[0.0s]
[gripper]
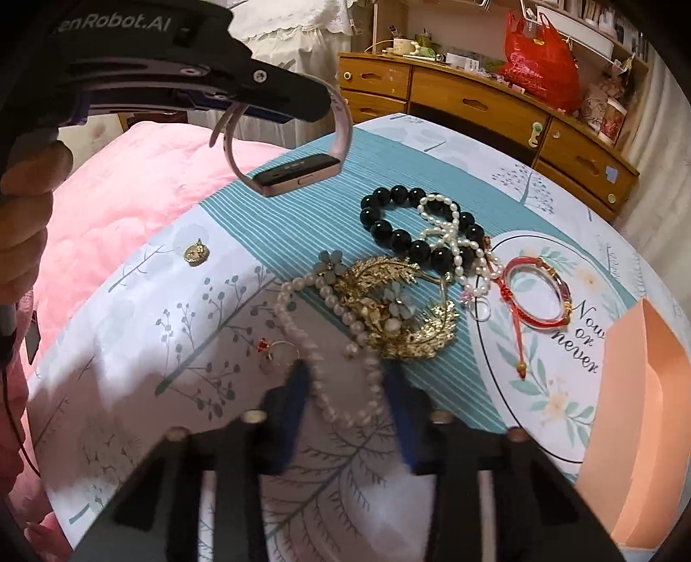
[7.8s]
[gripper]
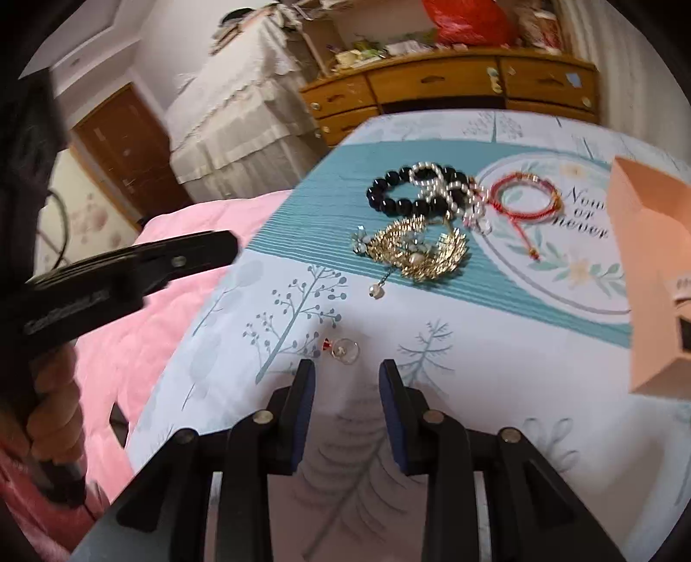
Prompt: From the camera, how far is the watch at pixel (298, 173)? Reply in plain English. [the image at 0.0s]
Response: That's 11.3 centimetres.

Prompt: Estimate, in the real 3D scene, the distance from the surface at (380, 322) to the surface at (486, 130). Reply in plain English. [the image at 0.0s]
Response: Roughly 89.2 centimetres.

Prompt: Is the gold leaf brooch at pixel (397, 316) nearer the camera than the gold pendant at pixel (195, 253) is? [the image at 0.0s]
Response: yes

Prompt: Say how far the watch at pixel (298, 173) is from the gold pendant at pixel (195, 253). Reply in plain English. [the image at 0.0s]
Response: Somewhere around 11.4 centimetres.

